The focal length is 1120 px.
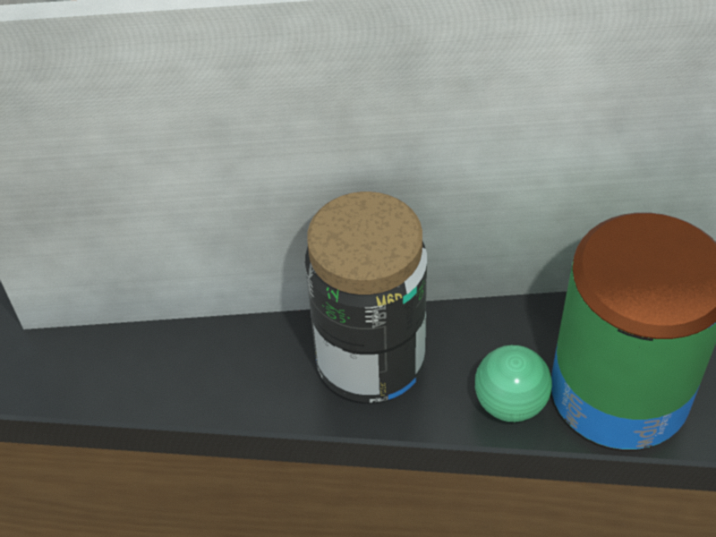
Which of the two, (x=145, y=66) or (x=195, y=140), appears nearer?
(x=145, y=66)

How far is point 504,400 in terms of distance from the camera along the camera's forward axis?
57.1 centimetres

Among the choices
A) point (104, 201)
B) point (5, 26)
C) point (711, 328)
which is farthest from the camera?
point (104, 201)

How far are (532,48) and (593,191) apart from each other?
10.7cm

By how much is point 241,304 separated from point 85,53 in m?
0.20

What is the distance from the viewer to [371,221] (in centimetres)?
53.9

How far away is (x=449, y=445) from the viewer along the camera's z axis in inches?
23.23

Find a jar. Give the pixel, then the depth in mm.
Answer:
(367, 295), 532 mm

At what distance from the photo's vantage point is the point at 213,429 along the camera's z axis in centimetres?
60.1

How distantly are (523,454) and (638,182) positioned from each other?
0.15 m

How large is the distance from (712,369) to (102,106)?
1.150 ft

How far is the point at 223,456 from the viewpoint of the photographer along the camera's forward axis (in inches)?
24.41

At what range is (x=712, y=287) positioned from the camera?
20.10 inches

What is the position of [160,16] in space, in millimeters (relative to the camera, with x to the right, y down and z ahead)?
(-84, -107, 476)

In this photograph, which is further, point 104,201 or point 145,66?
point 104,201

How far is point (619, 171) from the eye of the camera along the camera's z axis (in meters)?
0.57

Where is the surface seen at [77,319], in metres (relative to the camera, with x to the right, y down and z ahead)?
(-0.160, 0.029, 0.641)

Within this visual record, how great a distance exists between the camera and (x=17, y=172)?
54.4 cm
